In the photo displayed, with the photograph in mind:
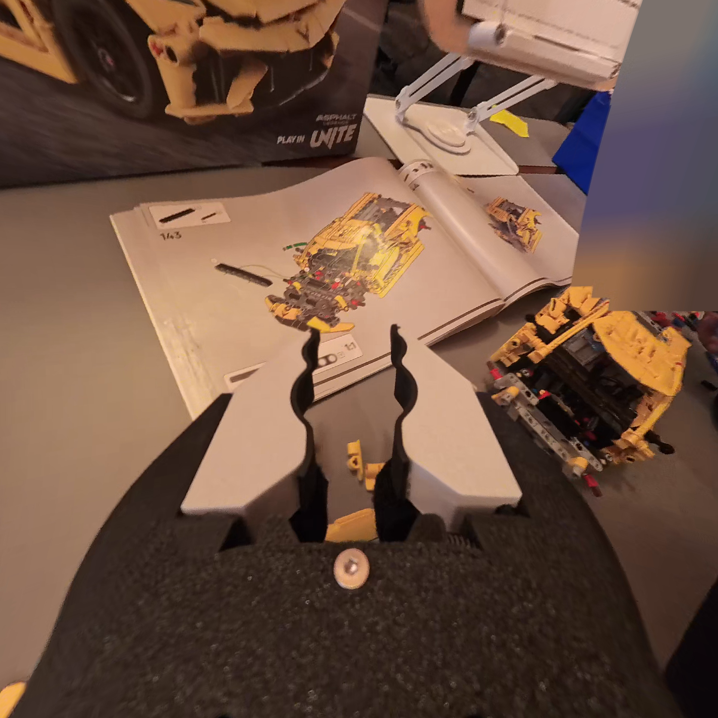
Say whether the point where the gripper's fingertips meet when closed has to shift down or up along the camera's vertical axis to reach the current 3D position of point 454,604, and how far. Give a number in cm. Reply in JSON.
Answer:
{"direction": "down", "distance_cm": 5.2}

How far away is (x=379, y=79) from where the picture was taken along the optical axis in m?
1.945

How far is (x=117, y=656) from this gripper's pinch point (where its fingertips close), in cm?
12.9

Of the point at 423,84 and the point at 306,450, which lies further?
the point at 423,84

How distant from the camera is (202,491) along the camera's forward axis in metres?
0.065

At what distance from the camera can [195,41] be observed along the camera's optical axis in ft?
0.663

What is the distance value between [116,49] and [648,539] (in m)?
0.490

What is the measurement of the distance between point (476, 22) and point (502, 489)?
0.381 metres

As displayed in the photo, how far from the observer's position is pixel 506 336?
0.286 metres

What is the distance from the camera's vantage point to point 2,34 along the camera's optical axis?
6.22 inches

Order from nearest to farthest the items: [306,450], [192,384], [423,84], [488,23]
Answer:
[306,450]
[192,384]
[488,23]
[423,84]

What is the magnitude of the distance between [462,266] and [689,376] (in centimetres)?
31.1

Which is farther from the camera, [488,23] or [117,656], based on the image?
[488,23]

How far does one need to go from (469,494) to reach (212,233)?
0.255 metres

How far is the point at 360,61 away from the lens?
10.82 inches

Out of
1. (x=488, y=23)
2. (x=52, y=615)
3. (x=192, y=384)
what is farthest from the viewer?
(x=488, y=23)

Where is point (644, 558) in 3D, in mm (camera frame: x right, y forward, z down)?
(206, 217, 144)

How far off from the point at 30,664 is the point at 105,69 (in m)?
0.309

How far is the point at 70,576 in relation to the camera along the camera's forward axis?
13.1 centimetres

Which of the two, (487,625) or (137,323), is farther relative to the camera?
(137,323)

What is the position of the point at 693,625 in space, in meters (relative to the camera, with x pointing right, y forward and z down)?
(0.225, 0.202, 0.179)

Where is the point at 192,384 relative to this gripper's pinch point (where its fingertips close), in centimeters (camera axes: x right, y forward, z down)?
(-10.0, 2.8, 3.0)

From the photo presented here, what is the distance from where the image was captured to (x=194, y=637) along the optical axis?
4.2 cm

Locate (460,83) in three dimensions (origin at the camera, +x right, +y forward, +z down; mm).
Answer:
(657, 1949, -1782)

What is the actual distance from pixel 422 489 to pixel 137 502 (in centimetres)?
6.1

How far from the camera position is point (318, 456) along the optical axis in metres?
0.185

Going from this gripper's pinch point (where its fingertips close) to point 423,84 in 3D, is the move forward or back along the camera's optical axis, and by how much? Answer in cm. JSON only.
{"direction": "forward", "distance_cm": 21.6}
